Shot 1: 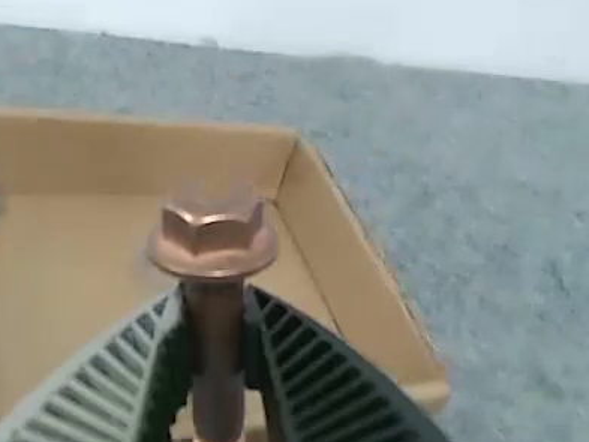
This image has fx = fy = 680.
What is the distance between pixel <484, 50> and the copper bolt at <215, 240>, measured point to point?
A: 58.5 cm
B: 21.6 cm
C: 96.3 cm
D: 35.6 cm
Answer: A: 58.5 cm
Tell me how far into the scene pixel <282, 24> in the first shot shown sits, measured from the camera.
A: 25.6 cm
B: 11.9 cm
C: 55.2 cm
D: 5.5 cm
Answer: C: 55.2 cm
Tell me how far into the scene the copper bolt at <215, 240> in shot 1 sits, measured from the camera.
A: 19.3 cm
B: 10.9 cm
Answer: B: 10.9 cm
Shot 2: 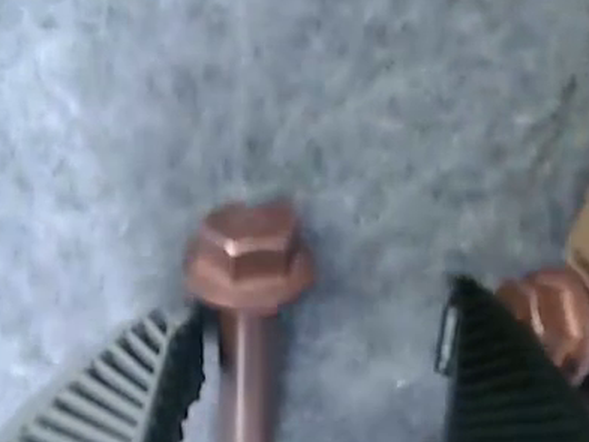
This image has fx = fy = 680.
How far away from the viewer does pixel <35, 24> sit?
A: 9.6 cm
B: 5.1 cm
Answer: A: 9.6 cm
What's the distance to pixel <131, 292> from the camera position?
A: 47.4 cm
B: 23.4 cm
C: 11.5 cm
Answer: C: 11.5 cm
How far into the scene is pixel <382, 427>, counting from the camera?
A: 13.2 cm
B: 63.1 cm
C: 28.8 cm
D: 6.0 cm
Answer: A: 13.2 cm
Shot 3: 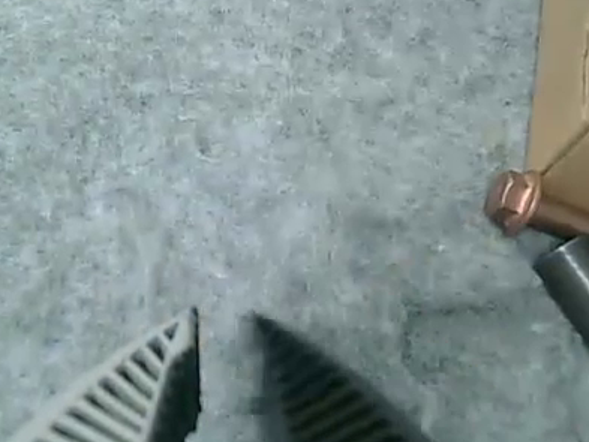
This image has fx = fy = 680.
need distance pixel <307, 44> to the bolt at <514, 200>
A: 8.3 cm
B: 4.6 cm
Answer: A: 8.3 cm
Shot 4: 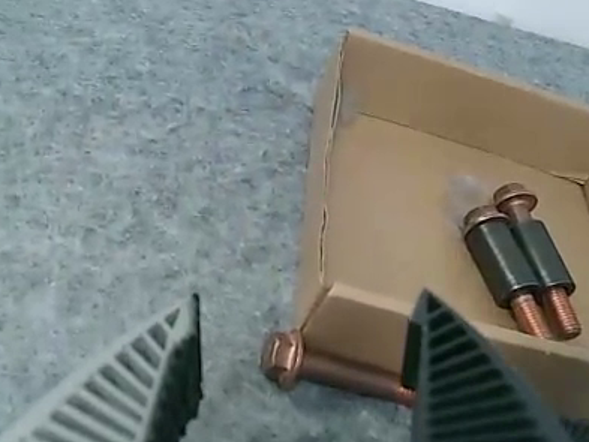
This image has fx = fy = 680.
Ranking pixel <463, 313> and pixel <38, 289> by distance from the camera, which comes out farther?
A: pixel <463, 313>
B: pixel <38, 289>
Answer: A: pixel <463, 313>
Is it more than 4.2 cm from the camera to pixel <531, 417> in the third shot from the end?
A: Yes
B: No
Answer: A: Yes
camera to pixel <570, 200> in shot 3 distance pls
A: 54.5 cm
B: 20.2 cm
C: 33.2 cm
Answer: B: 20.2 cm
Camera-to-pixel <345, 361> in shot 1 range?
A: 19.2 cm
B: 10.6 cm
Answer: B: 10.6 cm
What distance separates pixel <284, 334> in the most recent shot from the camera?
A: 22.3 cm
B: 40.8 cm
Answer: A: 22.3 cm
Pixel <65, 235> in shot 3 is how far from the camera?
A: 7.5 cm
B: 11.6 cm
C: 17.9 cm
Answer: C: 17.9 cm
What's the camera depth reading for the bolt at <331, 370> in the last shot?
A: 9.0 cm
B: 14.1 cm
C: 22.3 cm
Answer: C: 22.3 cm
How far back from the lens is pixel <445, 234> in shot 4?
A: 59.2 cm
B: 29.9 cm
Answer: B: 29.9 cm
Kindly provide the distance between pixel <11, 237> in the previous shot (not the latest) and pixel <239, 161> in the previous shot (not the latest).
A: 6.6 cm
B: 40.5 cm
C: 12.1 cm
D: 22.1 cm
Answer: A: 6.6 cm
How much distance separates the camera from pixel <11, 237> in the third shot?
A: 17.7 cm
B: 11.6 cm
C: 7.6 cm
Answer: A: 17.7 cm
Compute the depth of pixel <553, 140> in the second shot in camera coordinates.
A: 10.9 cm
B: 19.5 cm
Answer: A: 10.9 cm
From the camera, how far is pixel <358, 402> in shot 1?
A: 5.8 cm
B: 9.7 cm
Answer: B: 9.7 cm
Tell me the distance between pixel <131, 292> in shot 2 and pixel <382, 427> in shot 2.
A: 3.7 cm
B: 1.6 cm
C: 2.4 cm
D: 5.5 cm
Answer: D: 5.5 cm
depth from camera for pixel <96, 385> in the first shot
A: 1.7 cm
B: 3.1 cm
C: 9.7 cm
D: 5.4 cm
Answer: C: 9.7 cm
